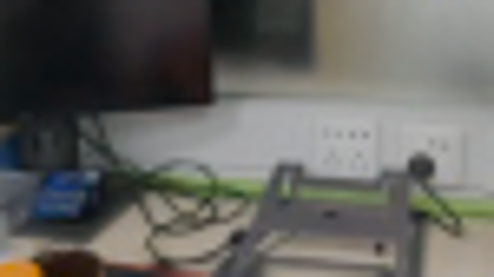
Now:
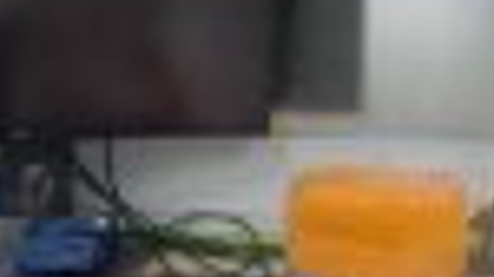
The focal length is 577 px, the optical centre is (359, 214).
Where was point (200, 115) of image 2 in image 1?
[157, 93]
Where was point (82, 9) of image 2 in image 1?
[60, 19]
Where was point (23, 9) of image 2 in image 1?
[17, 23]
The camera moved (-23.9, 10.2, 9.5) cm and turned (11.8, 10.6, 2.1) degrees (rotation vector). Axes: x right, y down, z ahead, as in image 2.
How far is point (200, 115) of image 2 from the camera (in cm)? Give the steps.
Match in image 1: (157, 93)
Lens distortion: too large to triangulate
Depth by eye ≈ 59.5 cm
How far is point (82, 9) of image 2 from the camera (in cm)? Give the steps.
Match in image 1: (60, 19)
Lens distortion: too large to triangulate
Depth by eye ≈ 52.6 cm
